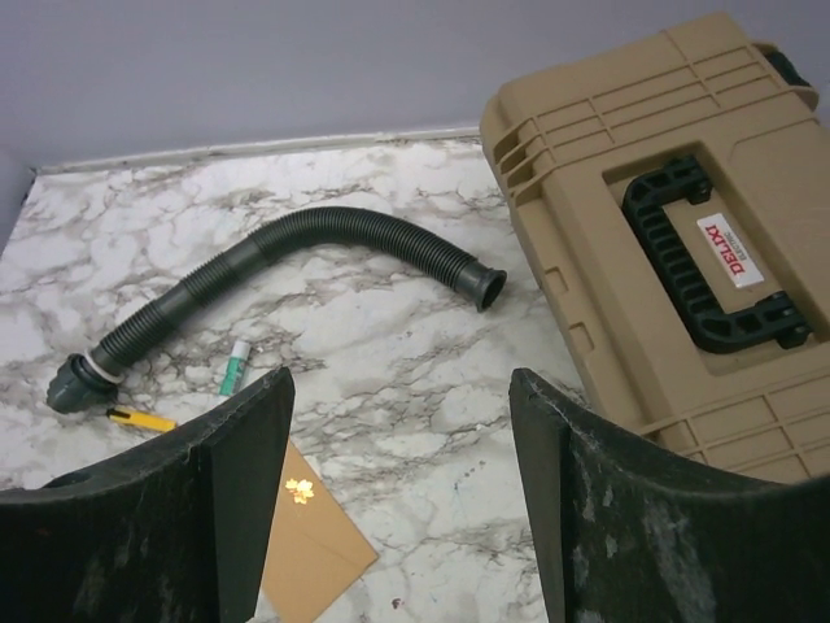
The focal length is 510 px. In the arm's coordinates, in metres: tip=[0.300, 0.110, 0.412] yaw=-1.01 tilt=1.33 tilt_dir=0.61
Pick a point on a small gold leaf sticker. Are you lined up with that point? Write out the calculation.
Small gold leaf sticker: at (300, 489)
Spot straight below the gripper: (487, 511)
Offset right in the picture ≈ -0.198 m
Offset up in the picture ≈ 0.025 m
Picture right, in the arm's axes = (cos(yaw), sin(yaw)) = (cos(-1.01), sin(-1.01)) = (0.532, -0.847)
Picture up, in the arm's axes = (-sin(yaw), cos(yaw)) = (0.847, 0.532)
Move = offset right × picture right + offset up × picture up = -0.198 × (0.532, -0.847) + 0.025 × (0.847, 0.532) = (-0.084, 0.181) m
Target = tip + move = (0.300, 0.110) + (-0.084, 0.181) = (0.216, 0.291) m
Length of the move = √((-0.084)² + 0.181²) = 0.200 m
Lined up (within 0.02 m)? 0.200 ≥ 0.02, so no
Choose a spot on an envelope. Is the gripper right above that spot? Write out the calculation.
Envelope: at (315, 548)
Spot straight below the gripper: (487, 511)
Offset right in the picture ≈ -0.176 m
Offset up in the picture ≈ -0.032 m
Picture right, in the arm's axes = (cos(yaw), sin(yaw)) = (cos(-1.01), sin(-1.01)) = (0.532, -0.847)
Picture up, in the arm's axes = (-sin(yaw), cos(yaw)) = (0.847, 0.532)
Move = offset right × picture right + offset up × picture up = -0.176 × (0.532, -0.847) + (-0.032) × (0.847, 0.532) = (-0.121, 0.132) m
Target = tip + move = (0.300, 0.110) + (-0.121, 0.132) = (0.179, 0.242) m
Length of the move = √((-0.121)² + 0.132²) = 0.179 m
Lined up (within 0.02 m)? 0.179 ≥ 0.02, so no
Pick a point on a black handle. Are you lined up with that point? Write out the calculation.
Black handle: at (671, 265)
Spot straight below the gripper: (487, 511)
Offset right in the picture ≈ 0.146 m
Offset up in the picture ≈ 0.131 m
Picture right, in the arm's axes = (cos(yaw), sin(yaw)) = (cos(-1.01), sin(-1.01)) = (0.532, -0.847)
Picture up, in the arm's axes = (-sin(yaw), cos(yaw)) = (0.847, 0.532)
Move = offset right × picture right + offset up × picture up = 0.146 × (0.532, -0.847) + 0.131 × (0.847, 0.532) = (0.189, -0.054) m
Target = tip + move = (0.300, 0.110) + (0.189, -0.054) = (0.489, 0.056) m
Length of the move = √(0.189² + (-0.054)²) = 0.197 m
Lined up (within 0.02 m)? 0.197 ≥ 0.02, so no
